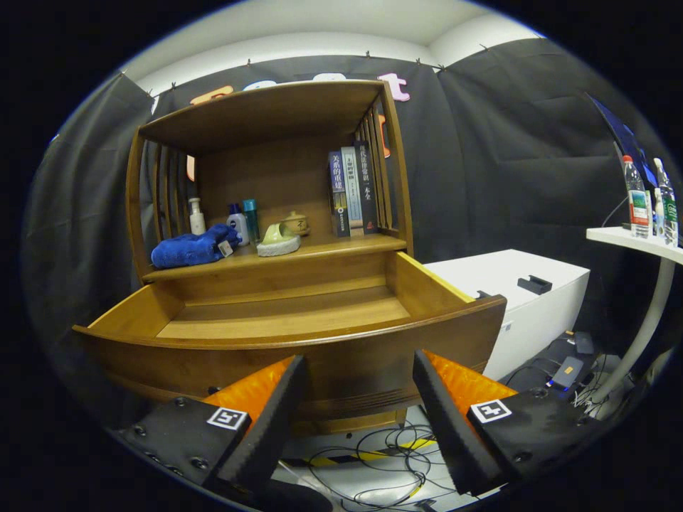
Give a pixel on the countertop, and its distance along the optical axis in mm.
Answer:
(322, 250), 433 mm

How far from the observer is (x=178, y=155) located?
1.713 feet

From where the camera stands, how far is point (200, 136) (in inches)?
19.48

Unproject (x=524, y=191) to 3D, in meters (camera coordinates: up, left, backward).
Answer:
(0.393, -0.917, -0.869)

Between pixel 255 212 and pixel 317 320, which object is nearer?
pixel 317 320

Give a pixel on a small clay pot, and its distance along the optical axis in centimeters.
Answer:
(297, 222), 68.0 centimeters

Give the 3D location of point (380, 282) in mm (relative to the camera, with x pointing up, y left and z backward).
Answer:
(-70, -90, -527)

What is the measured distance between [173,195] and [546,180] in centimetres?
147.1

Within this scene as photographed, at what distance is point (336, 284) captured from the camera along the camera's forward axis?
1.694 feet

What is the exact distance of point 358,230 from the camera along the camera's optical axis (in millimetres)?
597

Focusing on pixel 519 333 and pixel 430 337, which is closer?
pixel 430 337

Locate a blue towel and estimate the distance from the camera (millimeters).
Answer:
[194, 247], 417 millimeters

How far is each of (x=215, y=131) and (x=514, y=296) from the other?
0.90 meters

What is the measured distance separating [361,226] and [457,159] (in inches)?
40.74

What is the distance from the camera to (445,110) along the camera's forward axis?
1102 millimetres

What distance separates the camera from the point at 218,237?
48.3cm

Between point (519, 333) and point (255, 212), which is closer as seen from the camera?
point (519, 333)

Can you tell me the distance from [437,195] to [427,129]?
1.603 ft

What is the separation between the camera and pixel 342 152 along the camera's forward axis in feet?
1.80

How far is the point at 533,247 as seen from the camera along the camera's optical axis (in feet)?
2.89

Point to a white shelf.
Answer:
(642, 245)

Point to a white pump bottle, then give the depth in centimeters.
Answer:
(197, 216), 61.1 centimeters
